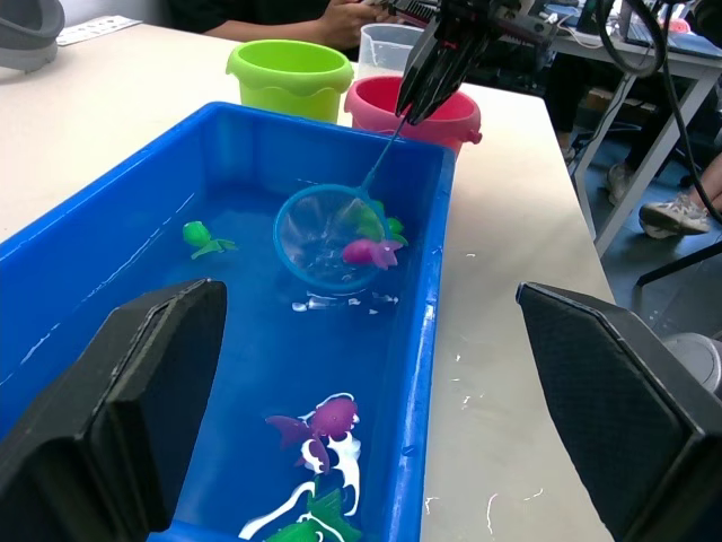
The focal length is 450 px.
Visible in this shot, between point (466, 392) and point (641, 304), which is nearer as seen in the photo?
point (466, 392)

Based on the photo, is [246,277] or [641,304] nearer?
[246,277]

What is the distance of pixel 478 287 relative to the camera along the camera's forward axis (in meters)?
0.33

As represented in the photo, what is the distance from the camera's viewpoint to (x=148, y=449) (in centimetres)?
6.1

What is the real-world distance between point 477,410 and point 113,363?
0.21 meters

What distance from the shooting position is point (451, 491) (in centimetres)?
20.2

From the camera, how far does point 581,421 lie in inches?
3.00

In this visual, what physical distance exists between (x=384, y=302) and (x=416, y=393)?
4.89 inches

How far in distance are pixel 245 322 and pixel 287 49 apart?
329 mm

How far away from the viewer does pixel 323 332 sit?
0.26m

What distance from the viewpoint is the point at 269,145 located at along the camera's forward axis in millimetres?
342

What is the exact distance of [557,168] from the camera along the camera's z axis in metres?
0.52

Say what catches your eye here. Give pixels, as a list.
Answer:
- clear cup (388, 44)
- pink bucket (450, 114)

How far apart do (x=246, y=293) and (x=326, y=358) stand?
0.07 meters

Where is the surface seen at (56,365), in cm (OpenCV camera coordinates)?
(-15.3, 4.7, 22.3)

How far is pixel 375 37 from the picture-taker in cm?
50.0

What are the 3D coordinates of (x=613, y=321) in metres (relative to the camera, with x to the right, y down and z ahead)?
(0.042, 0.008, 0.071)
